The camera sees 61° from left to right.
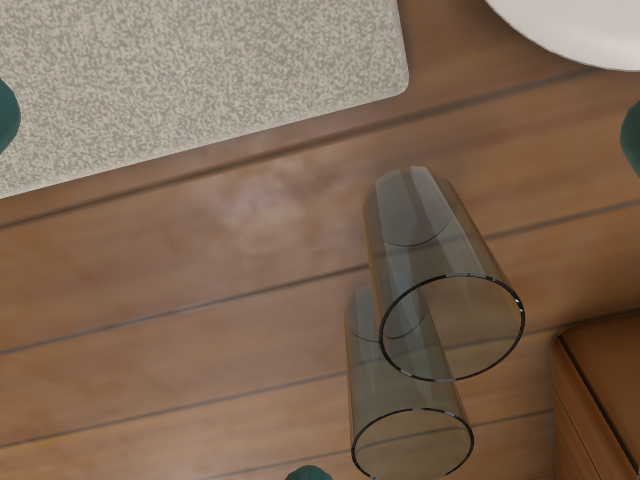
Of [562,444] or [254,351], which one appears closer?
[254,351]

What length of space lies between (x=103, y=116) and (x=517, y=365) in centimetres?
36.1

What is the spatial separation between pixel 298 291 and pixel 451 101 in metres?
0.17

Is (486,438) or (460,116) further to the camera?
(486,438)

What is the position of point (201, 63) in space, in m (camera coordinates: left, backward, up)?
(0.063, -0.286, 0.093)

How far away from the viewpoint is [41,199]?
347mm

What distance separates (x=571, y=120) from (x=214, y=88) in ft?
0.70

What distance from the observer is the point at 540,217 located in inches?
14.47

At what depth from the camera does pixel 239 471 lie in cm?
51.1

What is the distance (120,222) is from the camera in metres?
0.36

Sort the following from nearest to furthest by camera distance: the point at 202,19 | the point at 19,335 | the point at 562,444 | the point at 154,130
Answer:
the point at 202,19 → the point at 154,130 → the point at 19,335 → the point at 562,444

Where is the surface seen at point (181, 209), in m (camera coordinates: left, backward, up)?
(0.091, -0.354, 0.020)

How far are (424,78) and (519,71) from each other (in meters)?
0.06

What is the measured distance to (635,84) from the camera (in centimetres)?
31.9

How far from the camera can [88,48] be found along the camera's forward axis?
11.02 inches

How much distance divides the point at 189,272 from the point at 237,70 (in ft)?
0.51

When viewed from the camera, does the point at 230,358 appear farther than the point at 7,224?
Yes

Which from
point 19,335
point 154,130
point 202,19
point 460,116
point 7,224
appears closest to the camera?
point 202,19

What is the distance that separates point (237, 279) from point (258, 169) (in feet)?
0.29

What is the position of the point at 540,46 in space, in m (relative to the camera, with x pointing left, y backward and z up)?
(-0.124, -0.305, 0.109)

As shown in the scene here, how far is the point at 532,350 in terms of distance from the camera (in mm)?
437

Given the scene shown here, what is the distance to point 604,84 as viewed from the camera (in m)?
0.32

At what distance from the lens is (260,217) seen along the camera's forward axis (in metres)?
0.36
